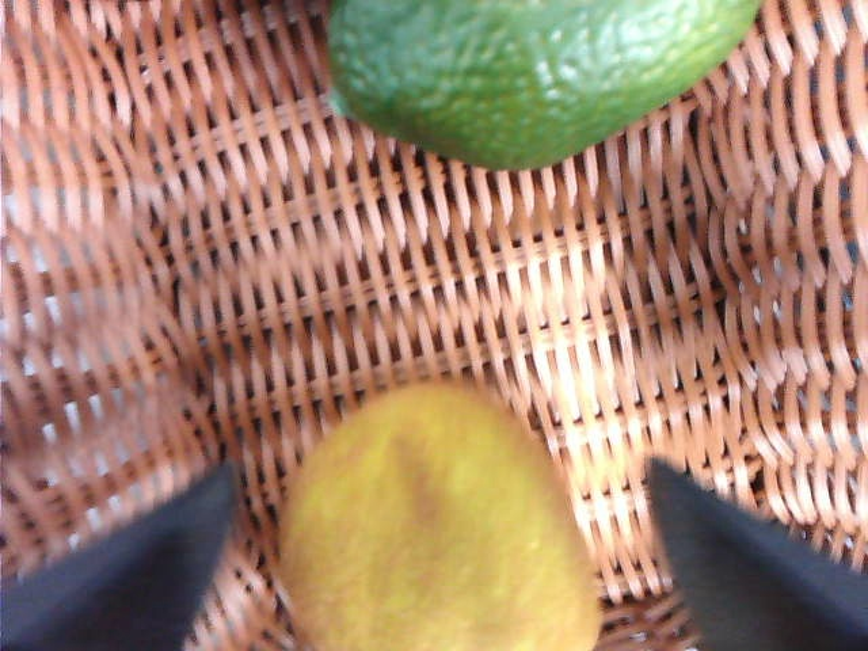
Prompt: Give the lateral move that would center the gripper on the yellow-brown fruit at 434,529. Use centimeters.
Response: Looks like 0.3 centimetres left.

